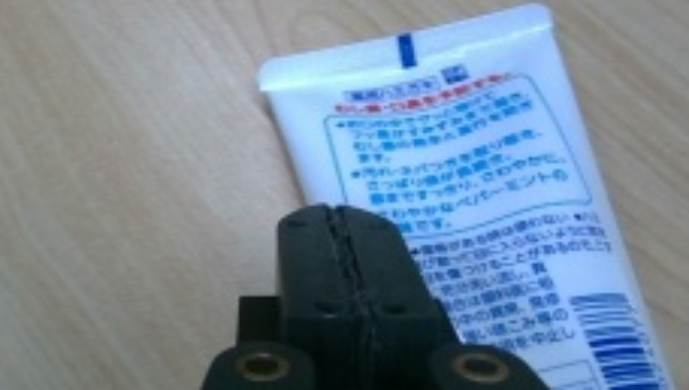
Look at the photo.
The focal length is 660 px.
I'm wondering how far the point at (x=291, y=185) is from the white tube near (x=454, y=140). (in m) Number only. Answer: 0.03
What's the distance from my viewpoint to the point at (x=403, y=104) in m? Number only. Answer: 0.14
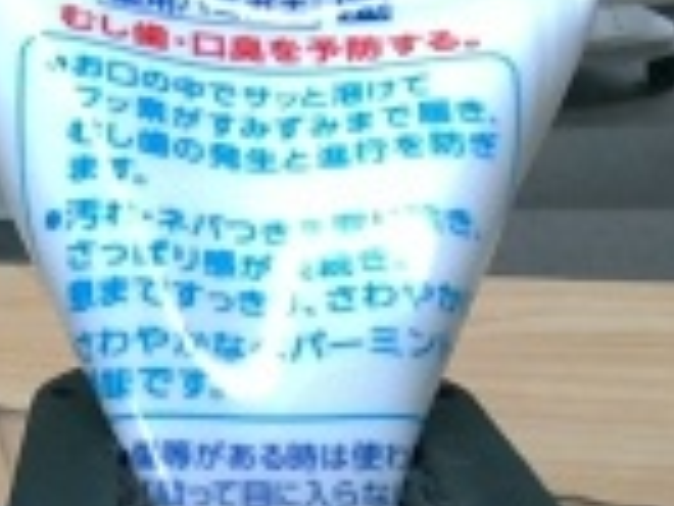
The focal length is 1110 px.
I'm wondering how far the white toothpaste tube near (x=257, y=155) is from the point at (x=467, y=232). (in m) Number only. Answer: 0.02
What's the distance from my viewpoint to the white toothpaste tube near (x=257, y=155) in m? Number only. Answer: 0.09
